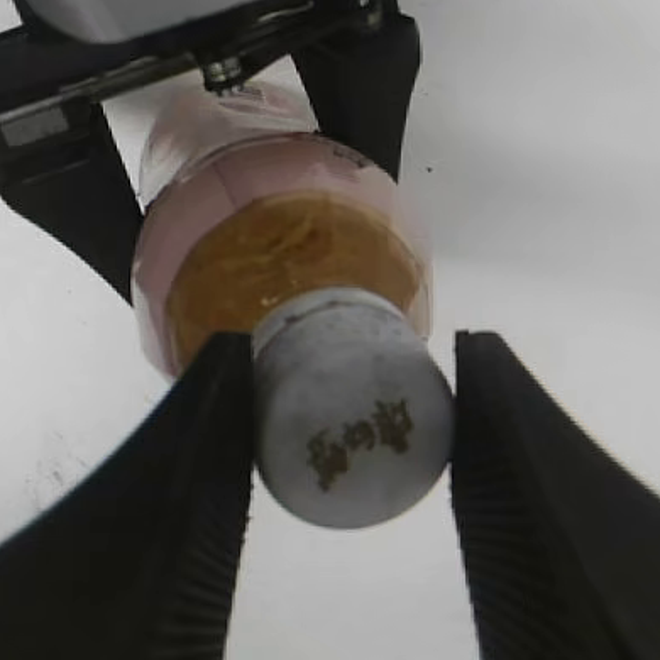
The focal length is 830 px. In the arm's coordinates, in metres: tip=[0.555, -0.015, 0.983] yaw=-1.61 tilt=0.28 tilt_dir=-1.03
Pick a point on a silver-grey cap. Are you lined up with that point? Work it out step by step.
Silver-grey cap: pixel (352, 430)
Going straight down, the gripper lands at: (357, 397)
Error right in the image ≈ -0.004 m
Error up in the image ≈ 0.005 m (as if seen from straight overhead; perspective puts the point's pixel below the landing spot)
Image right, in the arm's axes = (cos(yaw), sin(yaw)) = (cos(-1.61), sin(-1.61)) = (-0.039, -0.999)
Image up, in the arm's axes = (-sin(yaw), cos(yaw)) = (0.999, -0.039)
Move = error right * image right + error up * image up = -0.004 * (-0.039, -0.999) + 0.005 * (0.999, -0.039) = (0.005, 0.004) m
Target = tip + move = (0.555, -0.015) + (0.005, 0.004) = (0.560, -0.011) m
Length of the move = sqrt(0.005^2 + 0.004^2) = 0.006 m
Lined up (within 0.02 m)? 0.006 < 0.02, so yes
